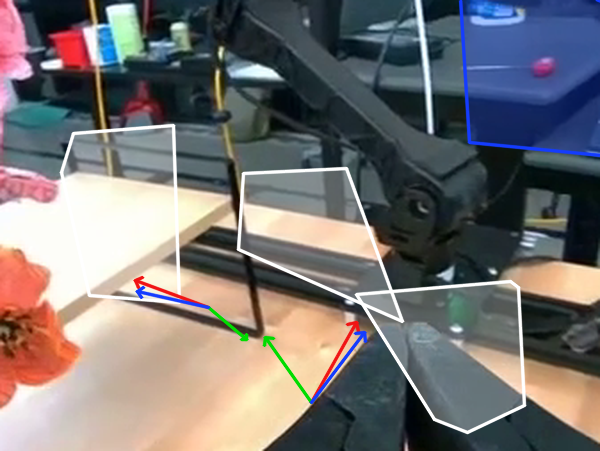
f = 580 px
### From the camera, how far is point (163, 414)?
47.5 cm.

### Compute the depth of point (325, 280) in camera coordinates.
61.7 cm.

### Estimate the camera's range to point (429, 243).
49.5 cm.

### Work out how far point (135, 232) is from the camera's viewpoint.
44.7 cm.

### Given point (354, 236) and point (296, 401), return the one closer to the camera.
Point (296, 401).

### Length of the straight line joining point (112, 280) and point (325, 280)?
27.3 cm.

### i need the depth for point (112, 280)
39.1 cm.

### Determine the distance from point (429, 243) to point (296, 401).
17.6 cm.

